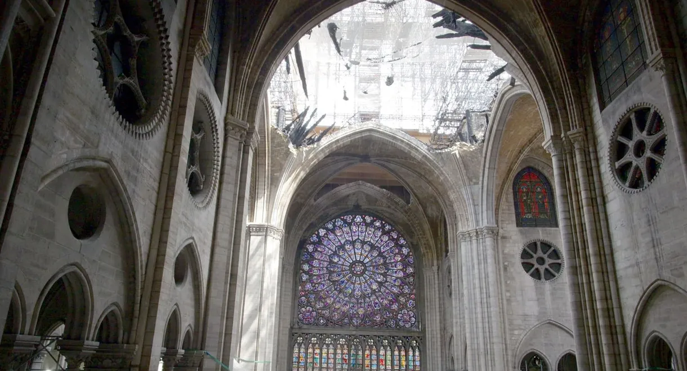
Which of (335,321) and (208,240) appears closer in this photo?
(208,240)

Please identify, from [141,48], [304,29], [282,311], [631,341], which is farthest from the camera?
[282,311]

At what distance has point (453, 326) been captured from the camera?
2100cm

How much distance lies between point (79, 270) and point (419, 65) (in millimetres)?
21069

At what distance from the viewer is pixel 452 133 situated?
22.8 meters

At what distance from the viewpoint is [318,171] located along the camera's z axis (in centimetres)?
2297

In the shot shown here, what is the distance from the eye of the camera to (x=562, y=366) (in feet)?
59.1

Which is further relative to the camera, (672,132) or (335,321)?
(335,321)

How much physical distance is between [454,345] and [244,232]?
12.9 metres

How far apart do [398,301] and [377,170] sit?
6727 millimetres

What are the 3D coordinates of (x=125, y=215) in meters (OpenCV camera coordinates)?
(-2.79, 0.39, 6.81)

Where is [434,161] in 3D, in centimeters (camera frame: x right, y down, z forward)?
(346, -92, 2017)

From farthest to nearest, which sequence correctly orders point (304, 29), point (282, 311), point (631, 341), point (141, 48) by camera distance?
point (282, 311)
point (304, 29)
point (631, 341)
point (141, 48)

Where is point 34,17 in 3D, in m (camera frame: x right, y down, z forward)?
(-2.72, -1.48, 4.67)

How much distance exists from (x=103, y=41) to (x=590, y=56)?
31.9 ft

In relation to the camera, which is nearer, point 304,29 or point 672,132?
point 672,132

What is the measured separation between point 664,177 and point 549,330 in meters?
10.9

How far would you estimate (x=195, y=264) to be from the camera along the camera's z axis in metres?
9.27

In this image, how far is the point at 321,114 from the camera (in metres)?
25.9

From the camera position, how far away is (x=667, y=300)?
855 centimetres

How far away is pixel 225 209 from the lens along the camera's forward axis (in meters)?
10.5

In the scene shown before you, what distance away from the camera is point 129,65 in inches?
291

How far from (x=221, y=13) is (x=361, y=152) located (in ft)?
38.3
